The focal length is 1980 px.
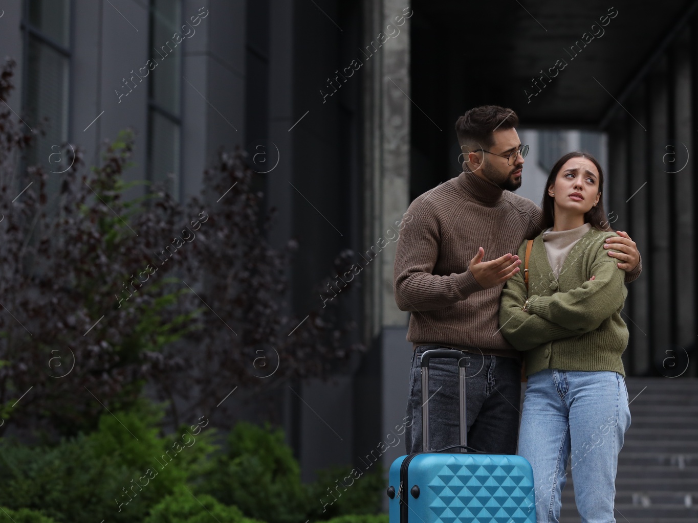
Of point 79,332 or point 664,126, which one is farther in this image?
point 664,126

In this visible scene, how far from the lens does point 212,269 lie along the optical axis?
20.2 metres

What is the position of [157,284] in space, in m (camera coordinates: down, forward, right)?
(0.22, 18.56, -1.79)

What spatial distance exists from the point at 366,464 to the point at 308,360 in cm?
344

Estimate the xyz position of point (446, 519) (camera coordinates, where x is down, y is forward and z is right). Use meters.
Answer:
(0.84, 6.49, 0.32)

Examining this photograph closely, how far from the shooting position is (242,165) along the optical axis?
69.3ft

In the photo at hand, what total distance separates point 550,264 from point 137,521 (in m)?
8.02

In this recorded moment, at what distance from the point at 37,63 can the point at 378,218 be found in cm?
495

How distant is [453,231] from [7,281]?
8.48 meters

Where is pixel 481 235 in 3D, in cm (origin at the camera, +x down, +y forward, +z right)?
(-10, 740, 49)

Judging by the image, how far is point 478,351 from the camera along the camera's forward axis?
7.15m

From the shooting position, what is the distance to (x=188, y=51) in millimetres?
26404

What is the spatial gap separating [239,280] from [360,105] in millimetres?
13932

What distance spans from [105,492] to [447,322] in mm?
7381

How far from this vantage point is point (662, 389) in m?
26.5

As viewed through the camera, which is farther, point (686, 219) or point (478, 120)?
point (686, 219)

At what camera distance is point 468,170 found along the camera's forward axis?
7442 mm

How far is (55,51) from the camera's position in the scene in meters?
21.7

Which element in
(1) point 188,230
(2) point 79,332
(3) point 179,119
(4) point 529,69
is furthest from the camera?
(4) point 529,69

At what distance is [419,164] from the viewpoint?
41893 mm

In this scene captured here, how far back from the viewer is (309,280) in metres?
30.5

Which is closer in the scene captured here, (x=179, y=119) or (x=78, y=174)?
(x=78, y=174)

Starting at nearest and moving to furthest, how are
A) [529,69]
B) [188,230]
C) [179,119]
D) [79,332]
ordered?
[79,332] < [188,230] < [179,119] < [529,69]
